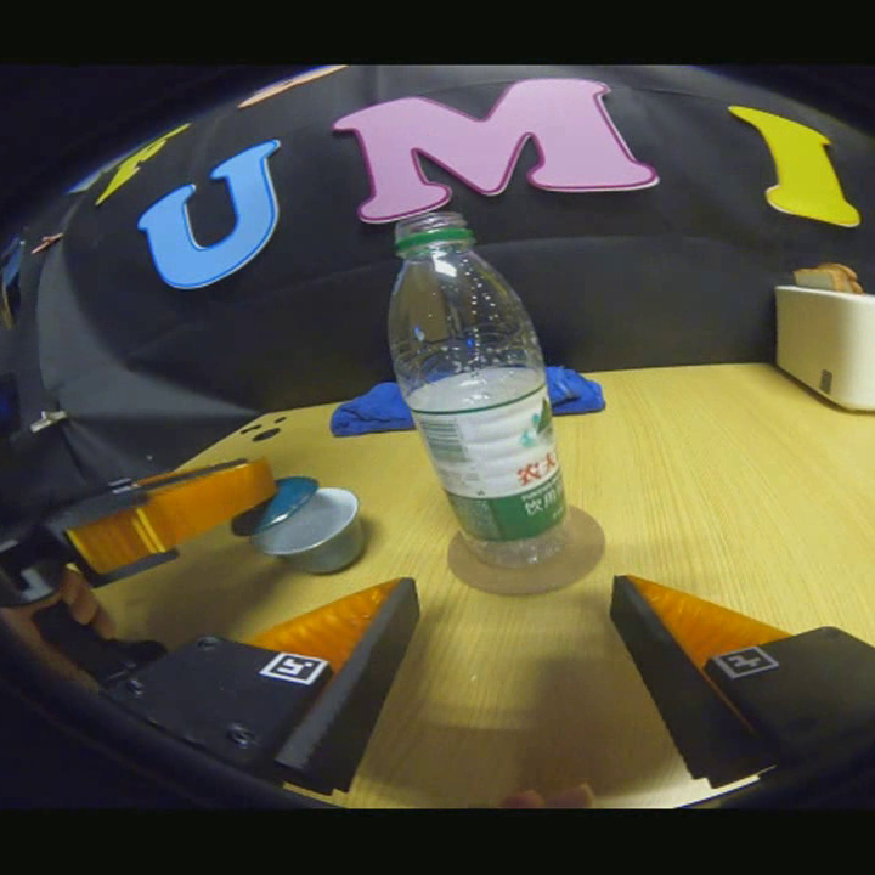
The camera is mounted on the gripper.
required jaw opening for the printed label @ (504, 468):
6cm
nearer item, the desk @ (799, 523) vs the printed label @ (504, 468):
the printed label
3D dist the printed label @ (504, 468) to the round coaster @ (524, 581):
9cm
the round coaster @ (524, 581) depth:
24cm
